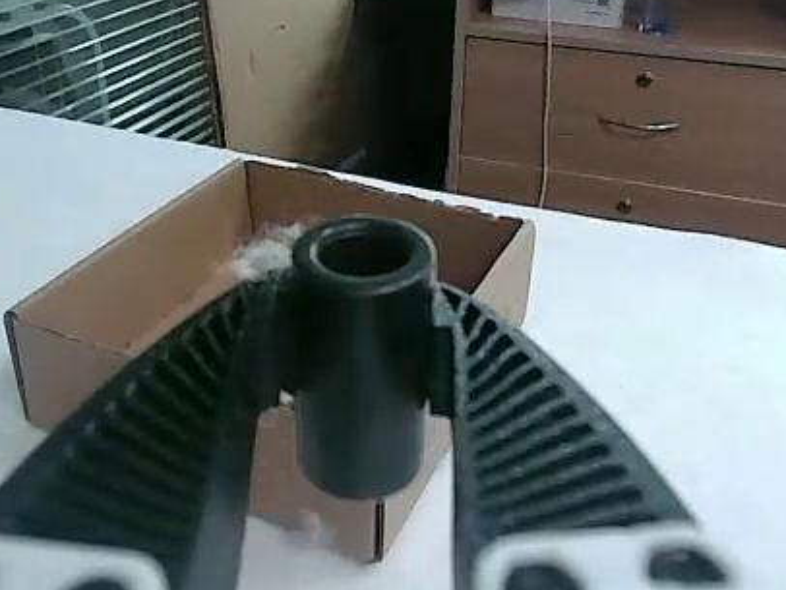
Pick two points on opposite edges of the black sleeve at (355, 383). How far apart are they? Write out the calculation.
Actual size ≈ 4.4 cm
Endpoints: (348, 498), (367, 218)
Size in the image = √((367 − 348)² + (498 − 218)²) = 281 px
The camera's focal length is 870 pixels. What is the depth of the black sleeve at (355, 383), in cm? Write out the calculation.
Depth = focal length × actual size ÷ size in the image = 870 × 4.4 ÷ 281 = 13.6 cm
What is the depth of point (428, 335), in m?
0.13
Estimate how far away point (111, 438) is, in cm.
9.6
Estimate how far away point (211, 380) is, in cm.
10.8
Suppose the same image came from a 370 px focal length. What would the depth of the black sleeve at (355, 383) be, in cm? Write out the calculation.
Depth = focal length × actual size ÷ size in the image = 370 × 4.4 ÷ 281 = 5.8 cm
